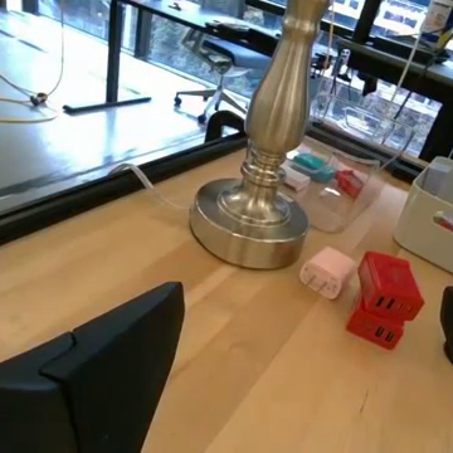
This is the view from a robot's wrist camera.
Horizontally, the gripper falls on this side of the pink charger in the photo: left
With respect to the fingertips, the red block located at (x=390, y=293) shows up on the right side of the frame.
